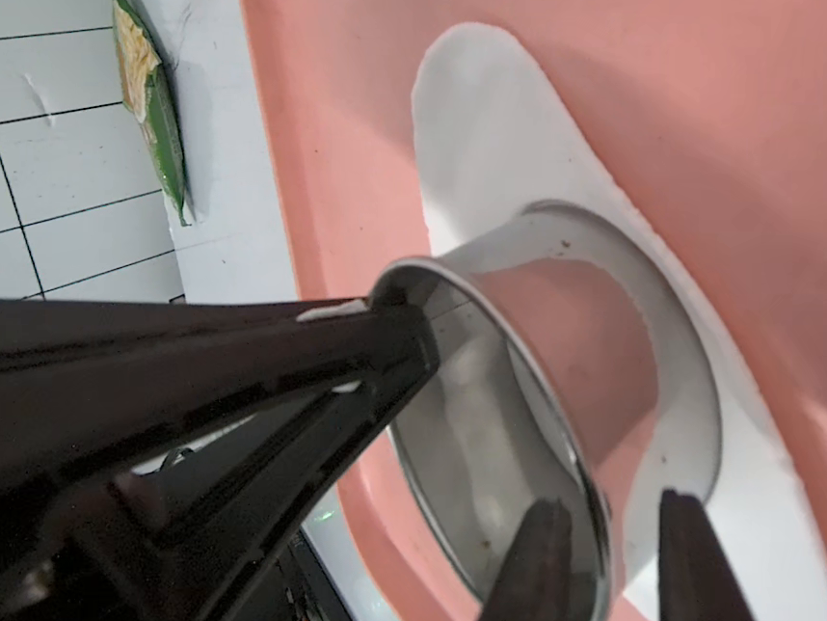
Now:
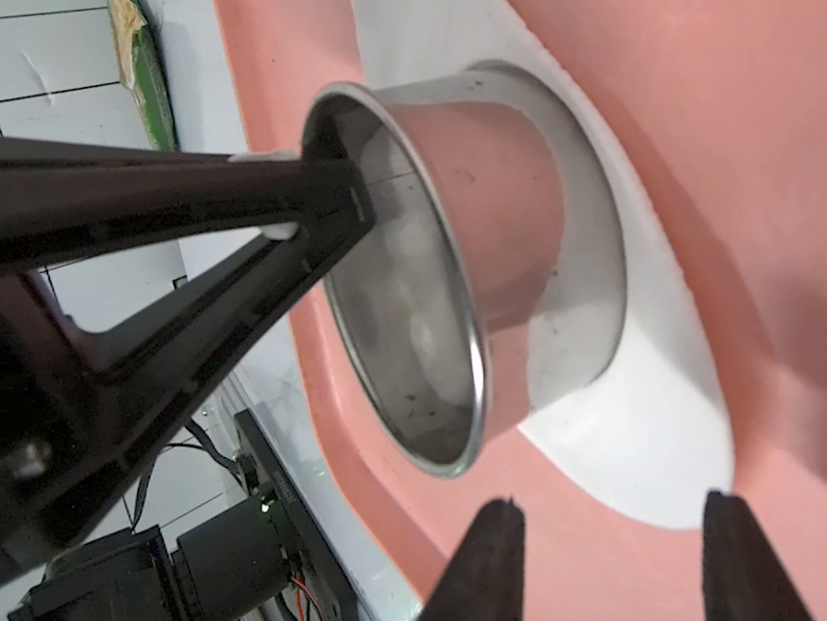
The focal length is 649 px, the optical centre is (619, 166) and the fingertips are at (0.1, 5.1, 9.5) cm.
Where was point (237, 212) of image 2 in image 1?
[307, 379]
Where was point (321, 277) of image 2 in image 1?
[385, 426]
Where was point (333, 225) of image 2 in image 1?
[399, 374]
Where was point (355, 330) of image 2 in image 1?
[417, 465]
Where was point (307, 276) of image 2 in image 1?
[372, 426]
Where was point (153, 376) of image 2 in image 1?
[216, 540]
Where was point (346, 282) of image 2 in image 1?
[408, 421]
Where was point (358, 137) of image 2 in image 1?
[424, 290]
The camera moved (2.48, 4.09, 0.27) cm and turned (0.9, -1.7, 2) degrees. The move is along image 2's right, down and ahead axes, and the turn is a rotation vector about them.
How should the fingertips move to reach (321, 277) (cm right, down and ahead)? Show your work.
In image 1: (385, 426)
Lens distortion: small
Without the rotation = (385, 426) rotated by (-0.9, 1.7, -2) degrees = (414, 443)
Disparity in y = 443 - 277 = 166 px
Pixels from centre = 443 - 166 = 277 px
Depth = (focal length · move down - pixels from centre · move ahead) / disparity = (649 · 4.09 - 277 · 0.27) / 166 = (2654.41 - 74.79) / 166 = 2579.62 / 166 = 15.5 cm
Right of the camera ≈ -7.1 cm
Down from the camera ≈ 2.5 cm
Offset = (right, down, depth) - fingertips = (-7.1, 2.5, 15.5) - (0.1, 5.1, 9.5) = (-7.2, -2.6, 6.0) cm
Between the fingers? no
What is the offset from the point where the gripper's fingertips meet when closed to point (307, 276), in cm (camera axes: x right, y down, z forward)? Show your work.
In image 1: (372, 426)
Lens distortion: small
Without the rotation = (372, 426) rotated by (-0.9, 1.7, -2) degrees = (402, 443)
Disparity in y = 443 - 276 = 167 px
Pixels from centre = 443 - 166 = 277 px
Depth = (focal length · move down - pixels from centre · move ahead) / disparity = (649 · 4.09 - 277 · 0.27) / 167 = (2654.41 - 74.79) / 167 = 2579.62 / 167 = 15.4 cm
Right of the camera ≈ -7.4 cm
Down from the camera ≈ 2.4 cm
Offset = (right, down, depth) - fingertips = (-7.4, 2.4, 15.4) - (0.1, 5.1, 9.5) = (-7.5, -2.7, 5.9) cm
Between the fingers? no
